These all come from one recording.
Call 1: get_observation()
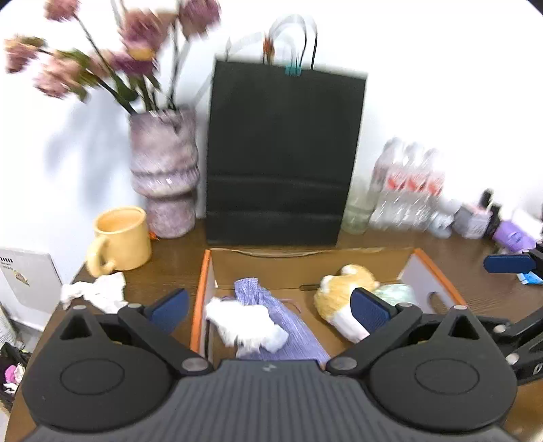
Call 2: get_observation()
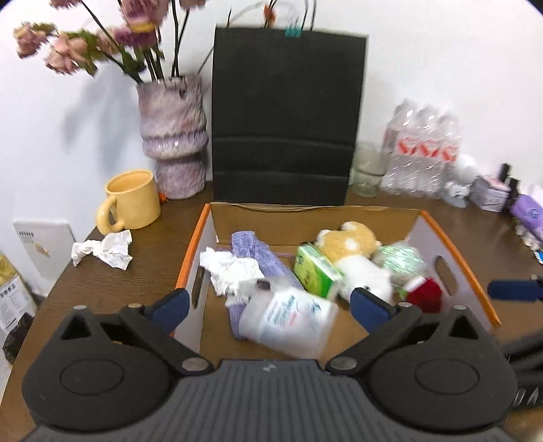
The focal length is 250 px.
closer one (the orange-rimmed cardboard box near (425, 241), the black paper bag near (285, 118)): orange-rimmed cardboard box
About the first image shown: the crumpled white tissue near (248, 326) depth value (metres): 0.253
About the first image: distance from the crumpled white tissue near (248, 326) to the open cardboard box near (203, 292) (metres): 0.060
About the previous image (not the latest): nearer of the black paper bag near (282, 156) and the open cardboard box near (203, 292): open cardboard box
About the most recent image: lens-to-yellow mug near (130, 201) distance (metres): 0.377
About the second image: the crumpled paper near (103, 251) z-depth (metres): 0.336
